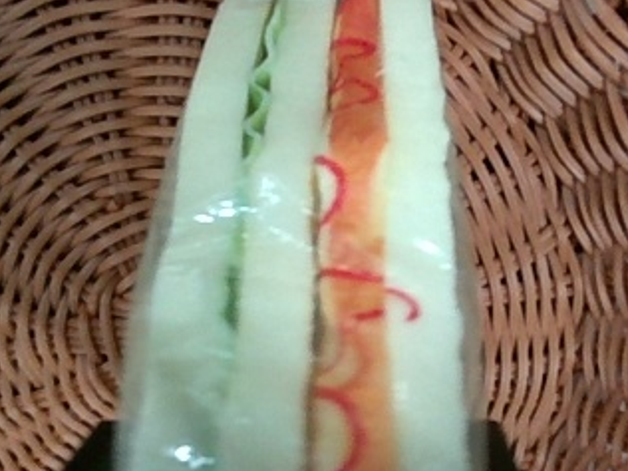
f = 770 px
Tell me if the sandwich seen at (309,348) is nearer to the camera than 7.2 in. yes
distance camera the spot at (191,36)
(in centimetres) 19.4 cm
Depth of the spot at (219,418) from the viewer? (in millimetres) 113 mm
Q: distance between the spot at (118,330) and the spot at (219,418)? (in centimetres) 10.7 cm
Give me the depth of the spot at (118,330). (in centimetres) 21.3 cm
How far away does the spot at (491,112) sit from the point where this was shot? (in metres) 0.194 m
